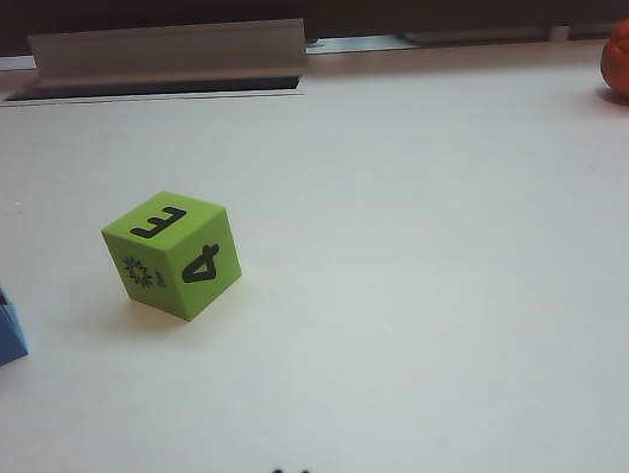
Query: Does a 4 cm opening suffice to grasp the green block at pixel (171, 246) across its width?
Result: No.
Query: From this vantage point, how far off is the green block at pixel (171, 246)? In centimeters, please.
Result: Approximately 28.8 cm.
